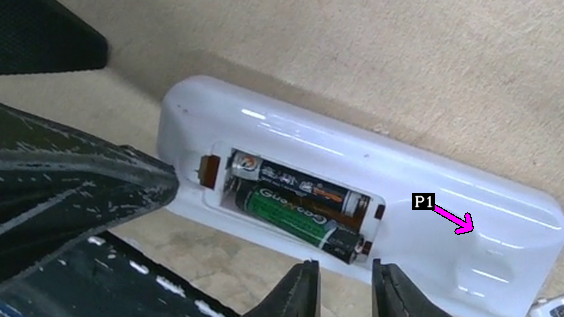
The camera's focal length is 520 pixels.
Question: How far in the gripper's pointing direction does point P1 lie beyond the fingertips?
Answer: 1.2 cm.

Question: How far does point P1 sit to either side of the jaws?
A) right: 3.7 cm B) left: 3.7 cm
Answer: A

